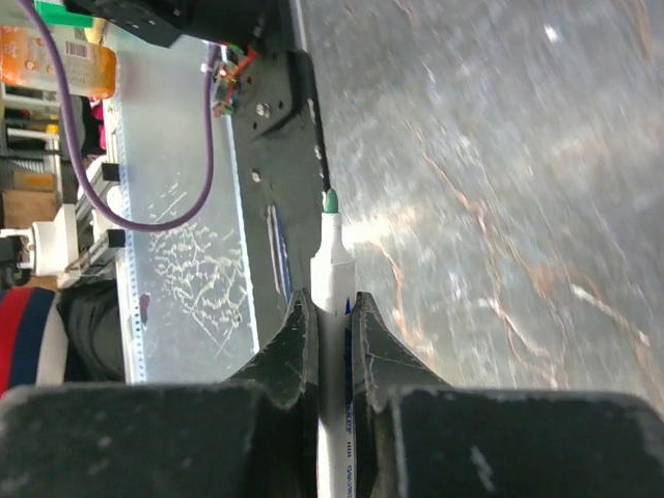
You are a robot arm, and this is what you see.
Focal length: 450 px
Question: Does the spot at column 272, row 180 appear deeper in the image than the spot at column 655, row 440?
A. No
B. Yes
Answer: B. Yes

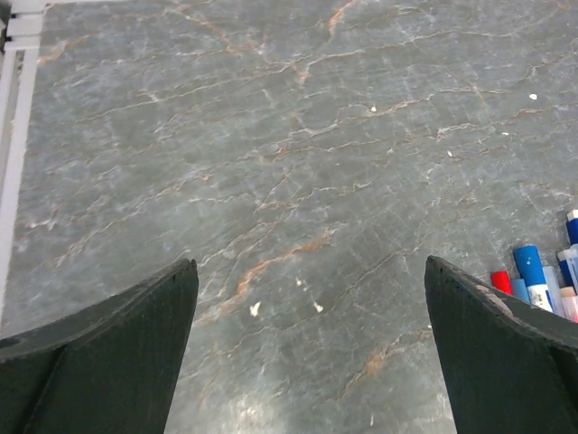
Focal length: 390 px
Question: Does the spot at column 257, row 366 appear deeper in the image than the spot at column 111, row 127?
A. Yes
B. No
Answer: B. No

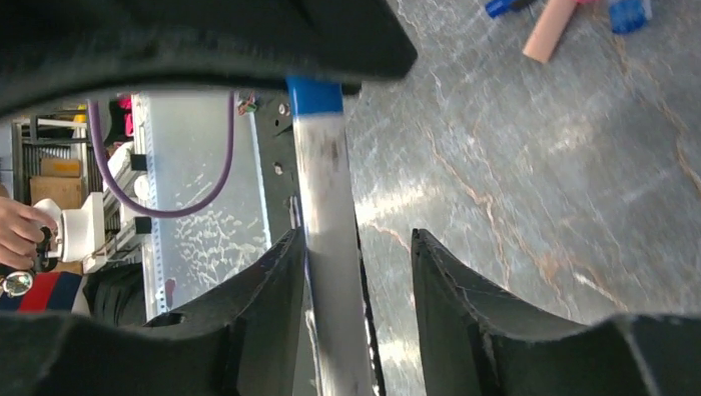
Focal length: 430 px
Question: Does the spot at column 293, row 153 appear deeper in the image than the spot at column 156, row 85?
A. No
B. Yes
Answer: B. Yes

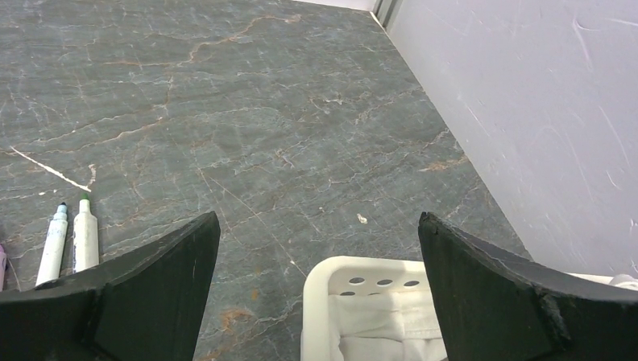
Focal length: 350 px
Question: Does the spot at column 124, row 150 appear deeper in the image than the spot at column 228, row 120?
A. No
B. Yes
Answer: A. No

